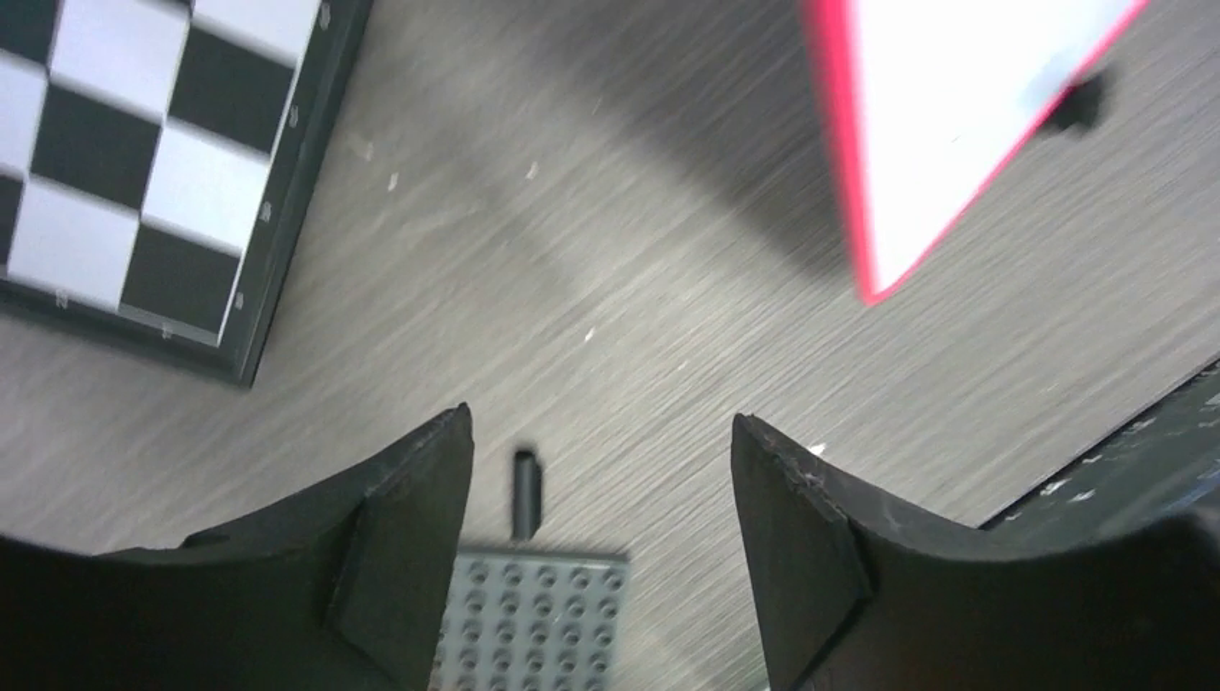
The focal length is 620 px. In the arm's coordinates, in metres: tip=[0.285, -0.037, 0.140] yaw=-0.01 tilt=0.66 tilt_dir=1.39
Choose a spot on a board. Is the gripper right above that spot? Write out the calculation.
Board: pixel (171, 97)
Where the gripper would land: (565, 326)
Error right in the picture ≈ -0.137 m
Error up in the picture ≈ 0.089 m
Picture right, in the arm's axes = (cos(yaw), sin(yaw)) = (cos(-0.01), sin(-0.01)) = (1.000, -0.010)
Picture up, in the arm's axes = (-sin(yaw), cos(yaw)) = (0.010, 1.000)
Move = error right · picture right + error up · picture up = -0.137 · (1.000, -0.010) + 0.089 · (0.010, 1.000) = (-0.136, 0.090) m
Target = tip + move = (0.285, -0.037) + (-0.136, 0.090) = (0.149, 0.053) m
Length of the move = √((-0.136)² + 0.090²) = 0.163 m
Lined up (within 0.02 m)? 0.163 ≥ 0.02, so no
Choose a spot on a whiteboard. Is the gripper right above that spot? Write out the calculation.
Whiteboard: pixel (951, 118)
Where the gripper would land: (565, 326)
Error right in the picture ≈ 0.102 m
Error up in the picture ≈ 0.076 m
Picture right, in the arm's axes = (cos(yaw), sin(yaw)) = (cos(-0.01), sin(-0.01)) = (1.000, -0.010)
Picture up, in the arm's axes = (-sin(yaw), cos(yaw)) = (0.010, 1.000)
Move = error right · picture right + error up · picture up = 0.102 · (1.000, -0.010) + 0.076 · (0.010, 1.000) = (0.103, 0.075) m
Target = tip + move = (0.285, -0.037) + (0.103, 0.075) = (0.388, 0.038) m
Length of the move = √(0.103² + 0.075²) = 0.127 m
Lined up (within 0.02 m)? 0.127 ≥ 0.02, so no
